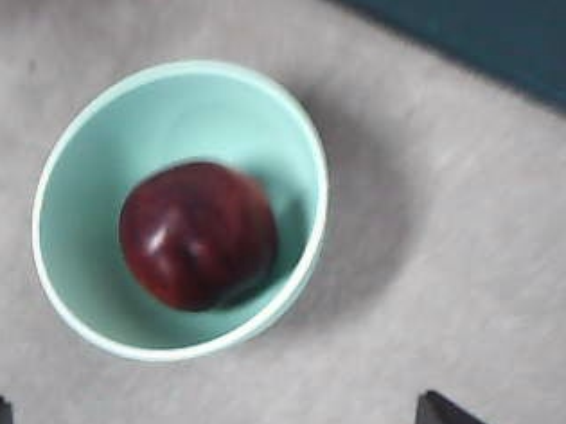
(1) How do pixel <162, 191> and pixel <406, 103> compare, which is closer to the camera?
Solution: pixel <162, 191>
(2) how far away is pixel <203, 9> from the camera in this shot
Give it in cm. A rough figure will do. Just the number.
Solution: 40
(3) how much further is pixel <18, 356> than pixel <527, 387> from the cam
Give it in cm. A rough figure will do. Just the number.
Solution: 6
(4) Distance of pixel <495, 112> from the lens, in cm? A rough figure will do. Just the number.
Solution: 35
